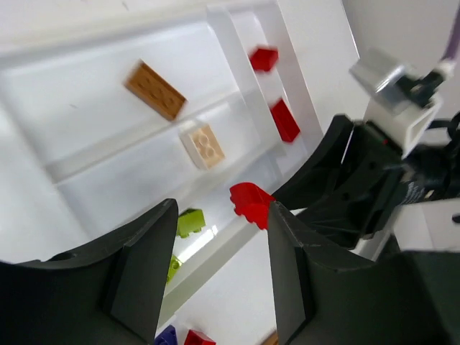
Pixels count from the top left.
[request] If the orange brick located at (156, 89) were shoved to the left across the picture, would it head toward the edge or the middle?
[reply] The edge
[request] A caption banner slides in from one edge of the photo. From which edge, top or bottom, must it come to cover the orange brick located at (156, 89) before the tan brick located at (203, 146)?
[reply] Top
